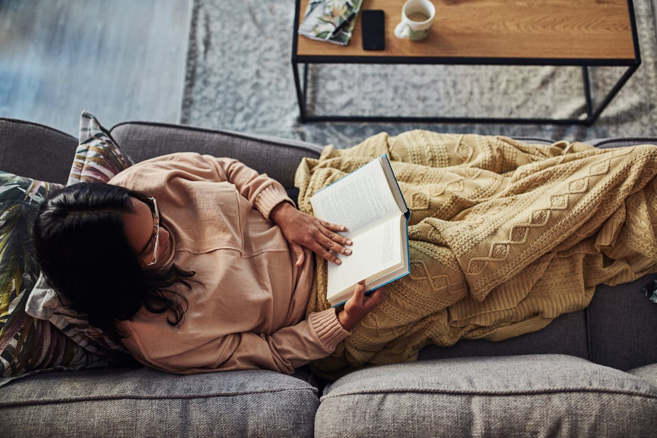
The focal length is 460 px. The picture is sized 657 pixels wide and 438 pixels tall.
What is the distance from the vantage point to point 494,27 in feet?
5.37

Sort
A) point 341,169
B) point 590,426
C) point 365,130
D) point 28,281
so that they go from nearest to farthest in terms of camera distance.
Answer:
point 590,426
point 28,281
point 341,169
point 365,130

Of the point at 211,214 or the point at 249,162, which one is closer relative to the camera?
the point at 211,214

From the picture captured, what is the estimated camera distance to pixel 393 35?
5.38 ft

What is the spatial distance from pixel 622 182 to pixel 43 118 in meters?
2.26

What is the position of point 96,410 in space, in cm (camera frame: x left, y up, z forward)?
(47, -39, 95)

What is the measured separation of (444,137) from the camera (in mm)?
1430

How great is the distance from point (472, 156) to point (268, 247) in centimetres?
66

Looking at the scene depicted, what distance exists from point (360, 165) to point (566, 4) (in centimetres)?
100

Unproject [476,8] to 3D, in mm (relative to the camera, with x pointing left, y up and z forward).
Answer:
(-531, 755, 1668)

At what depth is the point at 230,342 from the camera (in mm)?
1124

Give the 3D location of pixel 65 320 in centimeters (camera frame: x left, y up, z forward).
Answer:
(59, -23, 104)

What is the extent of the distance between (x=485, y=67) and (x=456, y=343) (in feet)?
4.53

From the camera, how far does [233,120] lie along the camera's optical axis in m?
2.05

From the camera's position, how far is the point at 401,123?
2.04 metres

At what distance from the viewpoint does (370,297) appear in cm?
116

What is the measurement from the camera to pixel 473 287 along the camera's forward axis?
1170 millimetres

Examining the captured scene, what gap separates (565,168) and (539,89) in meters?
0.99

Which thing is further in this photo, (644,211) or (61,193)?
(644,211)

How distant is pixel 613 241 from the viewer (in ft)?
3.91

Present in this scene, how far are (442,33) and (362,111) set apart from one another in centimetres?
53

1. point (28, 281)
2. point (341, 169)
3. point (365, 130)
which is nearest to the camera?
point (28, 281)

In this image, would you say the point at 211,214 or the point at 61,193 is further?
the point at 211,214
